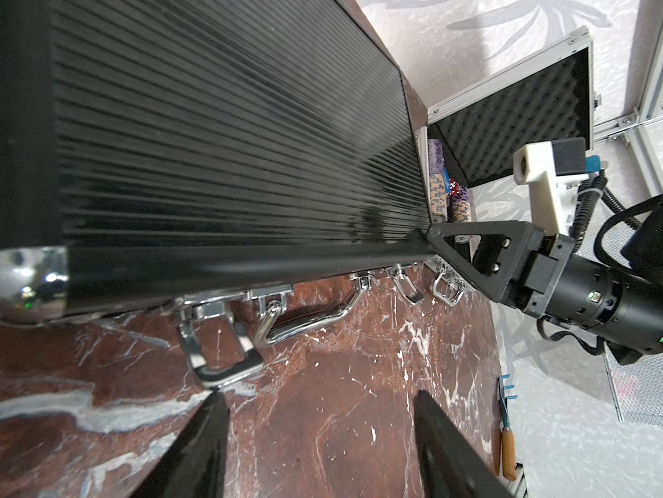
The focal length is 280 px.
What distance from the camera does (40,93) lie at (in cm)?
7.2

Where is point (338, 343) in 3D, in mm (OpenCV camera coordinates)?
(6, 77, 241)

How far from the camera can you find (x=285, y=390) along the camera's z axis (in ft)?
0.63

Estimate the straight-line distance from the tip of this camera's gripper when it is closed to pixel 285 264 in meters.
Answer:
0.06

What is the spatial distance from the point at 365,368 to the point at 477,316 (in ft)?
1.51

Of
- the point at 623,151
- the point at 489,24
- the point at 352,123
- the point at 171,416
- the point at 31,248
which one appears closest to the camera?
the point at 31,248

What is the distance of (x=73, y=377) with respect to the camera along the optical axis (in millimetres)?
114

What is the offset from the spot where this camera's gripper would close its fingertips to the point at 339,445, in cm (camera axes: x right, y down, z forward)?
(0.5, 9.5, 12.5)

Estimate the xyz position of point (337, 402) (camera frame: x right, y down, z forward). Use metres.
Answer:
(0.005, 0.117, 0.228)

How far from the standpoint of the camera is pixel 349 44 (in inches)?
8.69

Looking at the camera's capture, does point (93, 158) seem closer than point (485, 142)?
Yes

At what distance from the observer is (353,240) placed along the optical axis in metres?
0.17

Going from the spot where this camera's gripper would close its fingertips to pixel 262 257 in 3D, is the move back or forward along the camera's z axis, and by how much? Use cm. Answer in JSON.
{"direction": "forward", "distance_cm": 1.9}

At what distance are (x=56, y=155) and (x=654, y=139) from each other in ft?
3.31

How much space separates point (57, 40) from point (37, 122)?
0.02 meters

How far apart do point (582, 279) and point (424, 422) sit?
21.7 cm

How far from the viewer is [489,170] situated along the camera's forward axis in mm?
552

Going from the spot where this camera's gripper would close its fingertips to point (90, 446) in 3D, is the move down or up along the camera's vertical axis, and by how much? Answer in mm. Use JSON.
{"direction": "down", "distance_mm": 25}

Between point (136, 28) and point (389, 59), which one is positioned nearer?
point (136, 28)

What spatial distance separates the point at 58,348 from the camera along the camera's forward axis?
11.2cm

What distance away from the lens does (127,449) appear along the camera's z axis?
122mm

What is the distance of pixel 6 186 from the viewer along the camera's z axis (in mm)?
65

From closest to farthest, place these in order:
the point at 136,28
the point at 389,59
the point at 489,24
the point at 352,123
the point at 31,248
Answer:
the point at 31,248
the point at 136,28
the point at 352,123
the point at 389,59
the point at 489,24

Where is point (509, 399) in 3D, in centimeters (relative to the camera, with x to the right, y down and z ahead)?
(45.4, 35.7, 70.4)

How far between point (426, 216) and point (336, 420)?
18.8 centimetres

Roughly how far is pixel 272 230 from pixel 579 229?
25.9 centimetres

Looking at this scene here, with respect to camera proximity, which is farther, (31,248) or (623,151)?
(623,151)
